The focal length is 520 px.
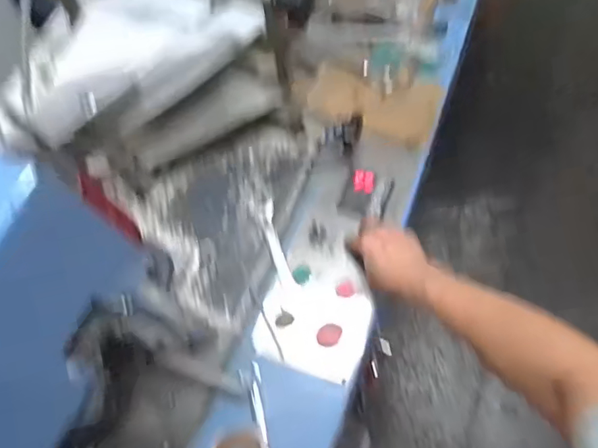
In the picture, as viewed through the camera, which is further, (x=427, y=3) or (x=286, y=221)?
(x=427, y=3)

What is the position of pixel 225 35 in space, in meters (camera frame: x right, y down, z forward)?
(-0.090, -0.244, 0.688)

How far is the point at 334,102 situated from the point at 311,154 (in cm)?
9.9

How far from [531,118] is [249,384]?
1.258m

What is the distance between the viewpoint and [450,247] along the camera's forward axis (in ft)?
5.235

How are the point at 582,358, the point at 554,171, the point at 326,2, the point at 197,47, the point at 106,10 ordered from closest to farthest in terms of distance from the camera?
the point at 582,358 → the point at 197,47 → the point at 106,10 → the point at 326,2 → the point at 554,171

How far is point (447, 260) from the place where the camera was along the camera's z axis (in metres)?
1.598

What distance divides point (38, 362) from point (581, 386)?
40.0 cm

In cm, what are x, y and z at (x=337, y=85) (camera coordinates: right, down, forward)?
(6.8, -22.8, 84.7)

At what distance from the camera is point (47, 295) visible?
1.117 feet

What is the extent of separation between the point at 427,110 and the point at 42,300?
65.7 centimetres

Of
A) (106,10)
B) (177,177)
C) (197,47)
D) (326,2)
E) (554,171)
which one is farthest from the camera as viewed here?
(554,171)

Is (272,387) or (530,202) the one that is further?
(530,202)

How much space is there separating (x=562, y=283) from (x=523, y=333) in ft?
3.952

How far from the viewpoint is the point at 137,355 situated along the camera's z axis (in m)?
0.669

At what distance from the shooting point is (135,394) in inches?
26.16

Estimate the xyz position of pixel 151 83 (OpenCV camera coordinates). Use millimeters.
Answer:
(-168, -166, 638)

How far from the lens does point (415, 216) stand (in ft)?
5.313

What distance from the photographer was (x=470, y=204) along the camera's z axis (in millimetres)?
1586

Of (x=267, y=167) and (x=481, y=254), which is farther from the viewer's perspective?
(x=481, y=254)

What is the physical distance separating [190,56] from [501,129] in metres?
1.153

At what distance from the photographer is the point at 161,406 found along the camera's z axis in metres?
0.666

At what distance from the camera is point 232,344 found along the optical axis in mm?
706
